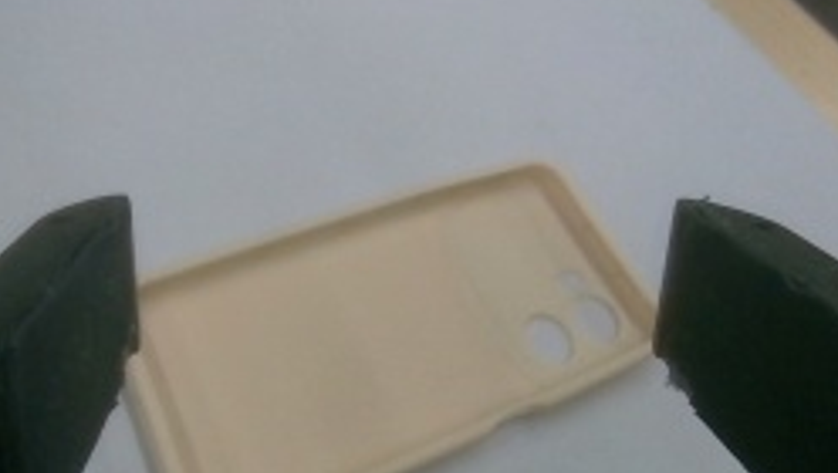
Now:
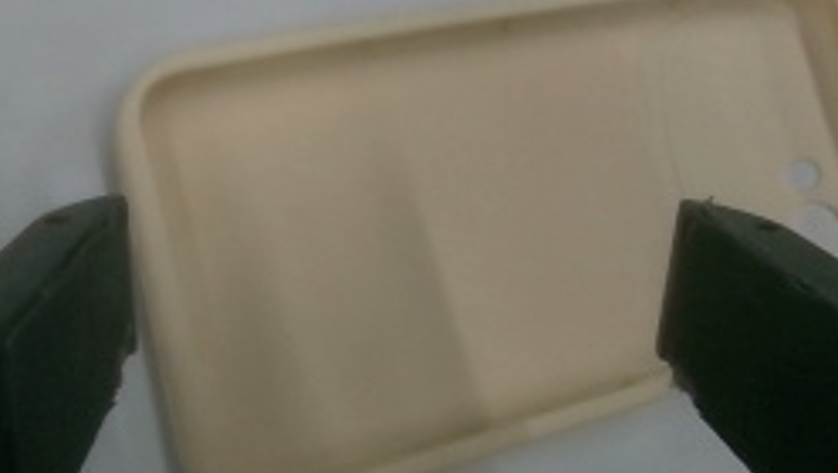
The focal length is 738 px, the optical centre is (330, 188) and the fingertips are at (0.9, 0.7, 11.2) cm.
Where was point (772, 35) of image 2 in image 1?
[524, 200]
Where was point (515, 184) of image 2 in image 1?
[378, 312]
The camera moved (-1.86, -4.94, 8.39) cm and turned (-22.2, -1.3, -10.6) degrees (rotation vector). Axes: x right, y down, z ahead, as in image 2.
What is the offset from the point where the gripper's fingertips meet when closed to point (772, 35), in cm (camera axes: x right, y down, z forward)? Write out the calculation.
In image 1: (524, 200)
Lens distortion: small
Corrected for the turn = (524, 200) rotated by (22.2, 1.3, 10.6) degrees = (577, -57)
Parallax in x = 577 - 772 = -195 px
Pixels from centre = 577 - 330 = 247 px
Depth = (focal length * move right - pixels from centre * move ahead) / parallax = (738 * (-1.86) - 247 * 8.39) / (-195) = (-1372.68 - 2072.33) / (-195) = -3445.01 / (-195) = 17.7 cm
Right of the camera = (x - centre x) * depth / focal length = (772 - 330) * 17.7 / 738 = 10.6 cm
Down from the camera = (y - centre y) * depth / focal length = (35 - 188) * 17.7 / 738 = -3.7 cm
Offset = (right, down, depth) - fingertips = (10.6, -3.7, 17.7) - (0.9, 0.7, 11.2) = (9.7, -4.4, 6.5) cm
Between the fingers? no
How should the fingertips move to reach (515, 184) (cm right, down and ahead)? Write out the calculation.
In image 1: (378, 312)
Lens distortion: small
Corrected for the turn = (378, 312) rotated by (22.2, 1.3, 10.6) degrees = (398, 32)
Parallax in y = 32 - 184 = -152 px
Pixels from centre = 32 - 188 = -156 px
Depth = (focal length * move down - pixels from centre * move ahead) / parallax = (738 * (-4.94) - (-156) * 8.39) / (-152) = (-3645.72 - (-1308.84)) / (-152) = -2336.88 / (-152) = 15.4 cm
Right of the camera = (x - centre x) * depth / focal length = (515 - 330) * 15.4 / 738 = 3.9 cm
Down from the camera = (y - centre y) * depth / focal length = (184 - 188) * 15.4 / 738 = -0.1 cm
Offset = (right, down, depth) - fingertips = (3.9, -0.1, 15.4) - (0.9, 0.7, 11.2) = (3.0, -0.8, 4.2) cm
Between the fingers? no
